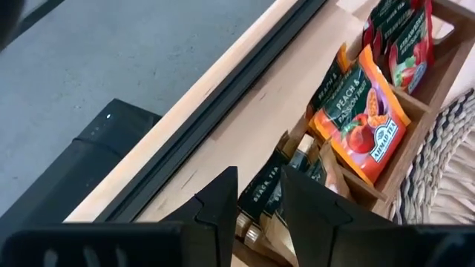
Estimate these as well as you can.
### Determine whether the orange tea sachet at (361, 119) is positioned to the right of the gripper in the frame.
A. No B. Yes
B.

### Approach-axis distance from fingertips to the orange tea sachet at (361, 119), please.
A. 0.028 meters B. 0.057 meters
B.

